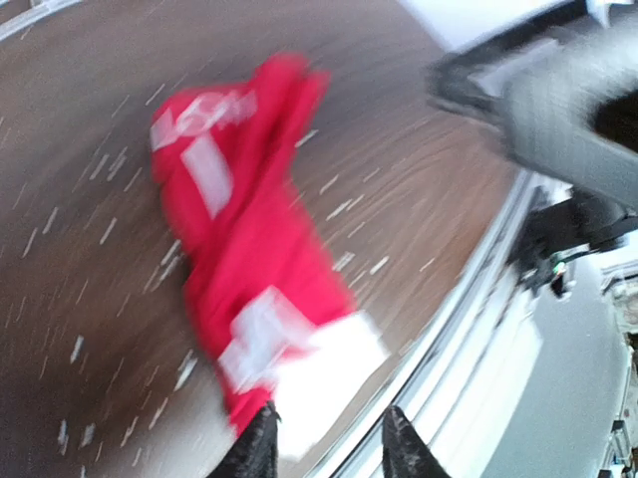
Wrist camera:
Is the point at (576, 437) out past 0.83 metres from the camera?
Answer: no
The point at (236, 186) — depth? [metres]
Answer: about 0.202 metres
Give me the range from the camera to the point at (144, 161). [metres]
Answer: about 0.196 metres
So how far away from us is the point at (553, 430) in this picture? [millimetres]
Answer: about 328 millimetres
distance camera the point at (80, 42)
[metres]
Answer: about 0.187 metres
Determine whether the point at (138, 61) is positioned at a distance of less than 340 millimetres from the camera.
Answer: yes
